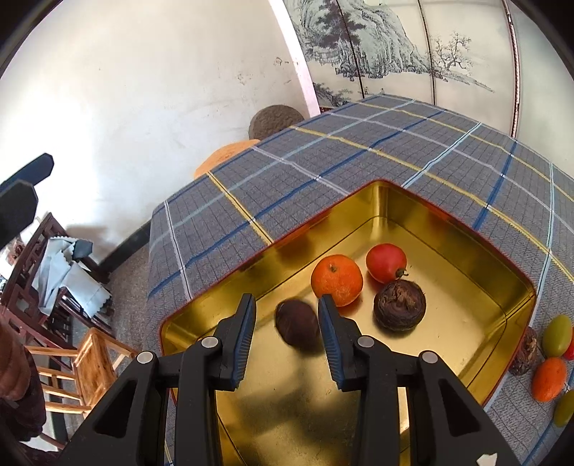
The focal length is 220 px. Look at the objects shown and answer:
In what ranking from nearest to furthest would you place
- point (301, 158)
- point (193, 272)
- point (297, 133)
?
point (193, 272) < point (301, 158) < point (297, 133)

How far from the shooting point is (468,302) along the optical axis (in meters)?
0.130

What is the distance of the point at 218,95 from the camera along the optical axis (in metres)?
1.214

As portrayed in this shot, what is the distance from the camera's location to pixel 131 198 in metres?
1.309

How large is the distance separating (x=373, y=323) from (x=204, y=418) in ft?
0.469

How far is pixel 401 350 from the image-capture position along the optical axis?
0.131m

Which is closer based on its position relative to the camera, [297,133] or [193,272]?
[193,272]

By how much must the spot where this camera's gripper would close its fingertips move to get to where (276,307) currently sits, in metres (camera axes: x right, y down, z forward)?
(-0.009, 0.018, 0.056)

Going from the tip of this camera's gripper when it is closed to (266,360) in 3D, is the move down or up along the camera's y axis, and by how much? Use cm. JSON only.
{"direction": "down", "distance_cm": 5.6}

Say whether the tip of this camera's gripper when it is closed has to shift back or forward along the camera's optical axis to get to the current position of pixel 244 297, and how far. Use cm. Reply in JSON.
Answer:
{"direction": "back", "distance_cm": 1.9}

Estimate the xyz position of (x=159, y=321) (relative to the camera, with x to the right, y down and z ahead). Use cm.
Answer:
(-14.7, 9.0, 21.4)

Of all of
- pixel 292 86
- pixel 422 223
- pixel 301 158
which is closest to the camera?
pixel 422 223

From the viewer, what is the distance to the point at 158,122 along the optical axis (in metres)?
1.125

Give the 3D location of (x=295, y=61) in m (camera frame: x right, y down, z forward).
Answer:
(0.073, -1.408, 1.279)

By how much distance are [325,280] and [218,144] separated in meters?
1.568

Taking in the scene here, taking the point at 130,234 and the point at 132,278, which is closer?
the point at 132,278

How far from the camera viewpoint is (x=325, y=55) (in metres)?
1.052

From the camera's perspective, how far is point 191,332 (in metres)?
0.168

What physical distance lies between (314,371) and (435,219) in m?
0.151

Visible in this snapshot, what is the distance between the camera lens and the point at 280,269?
0.612 feet

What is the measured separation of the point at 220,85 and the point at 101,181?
1.070 metres

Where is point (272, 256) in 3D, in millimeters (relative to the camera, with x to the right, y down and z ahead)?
(-11, 10, 173)

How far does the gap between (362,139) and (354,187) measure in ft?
0.480

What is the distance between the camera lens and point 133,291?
123.2cm

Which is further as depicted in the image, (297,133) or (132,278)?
(132,278)

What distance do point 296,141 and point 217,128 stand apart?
4.090 ft

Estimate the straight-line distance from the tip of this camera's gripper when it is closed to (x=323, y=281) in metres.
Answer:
0.039
